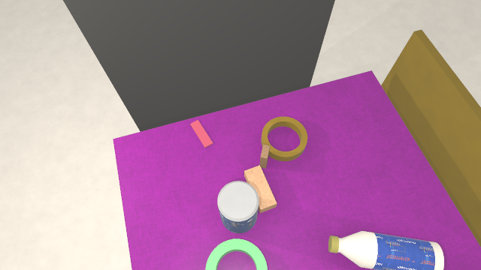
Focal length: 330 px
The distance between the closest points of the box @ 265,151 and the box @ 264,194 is 6mm.
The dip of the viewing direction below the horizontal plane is 62°.
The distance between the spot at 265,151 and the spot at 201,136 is 164mm.
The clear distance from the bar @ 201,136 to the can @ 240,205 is 135mm.
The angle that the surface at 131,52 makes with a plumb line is 0°.
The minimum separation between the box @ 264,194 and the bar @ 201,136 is 105mm.
